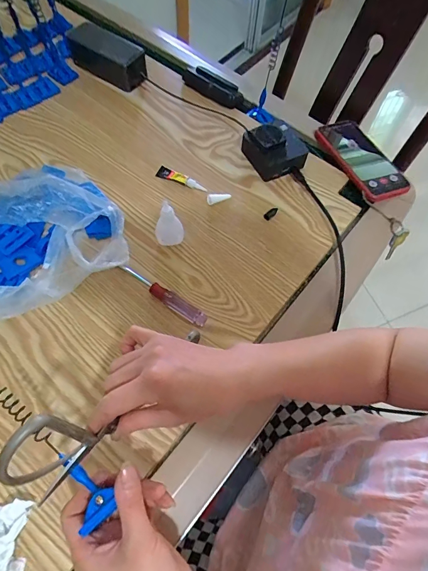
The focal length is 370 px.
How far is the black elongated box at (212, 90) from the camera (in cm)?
60.8
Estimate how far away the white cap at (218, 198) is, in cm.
52.7
